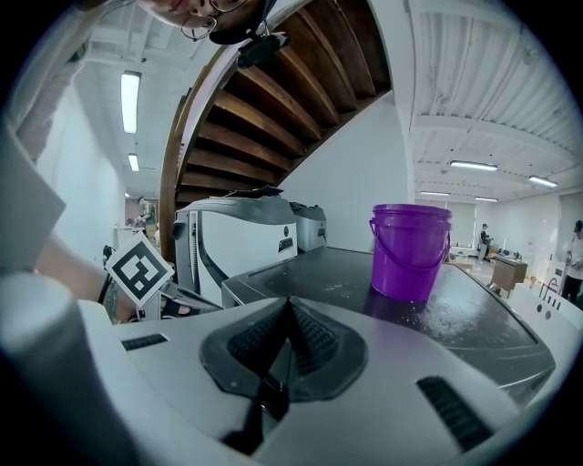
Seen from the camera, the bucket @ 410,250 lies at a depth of 0.19 meters.
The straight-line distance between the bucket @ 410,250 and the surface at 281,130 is 1.54 meters.
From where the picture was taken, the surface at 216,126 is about 0.91 meters away.
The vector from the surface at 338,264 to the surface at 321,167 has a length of 1.45 meters.
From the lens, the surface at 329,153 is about 1.48 meters away.
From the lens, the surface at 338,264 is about 0.43 meters away.
